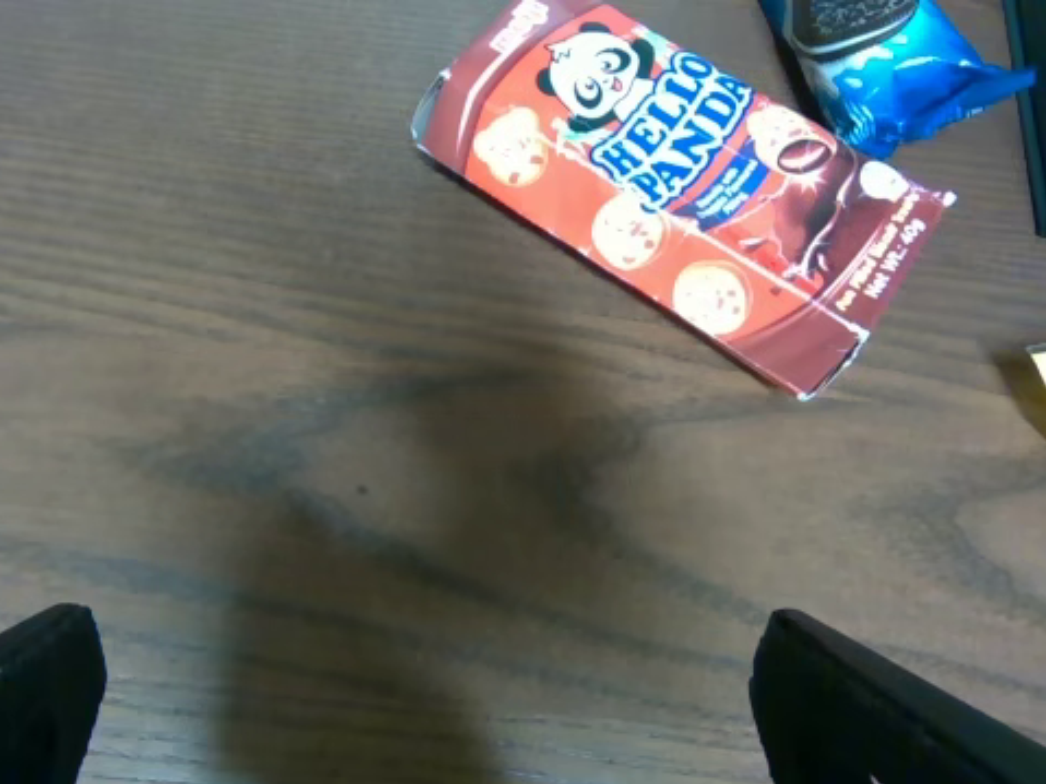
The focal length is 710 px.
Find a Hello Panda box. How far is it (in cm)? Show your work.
Location: (710, 197)
Opposite edges: (471, 44), (884, 302)
Size in the image = sqrt((884 - 471)**2 + (302 - 44)**2) = 487 px
Real size ~ 13.7 cm
Distance = focal length * real size / size in the image = 710 * 13.7 / 487 = 20.0 cm
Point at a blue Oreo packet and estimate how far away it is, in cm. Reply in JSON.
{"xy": [900, 77], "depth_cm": 22.3}
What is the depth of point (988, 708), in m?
0.188
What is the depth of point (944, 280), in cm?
23.6
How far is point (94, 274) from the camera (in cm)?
22.4
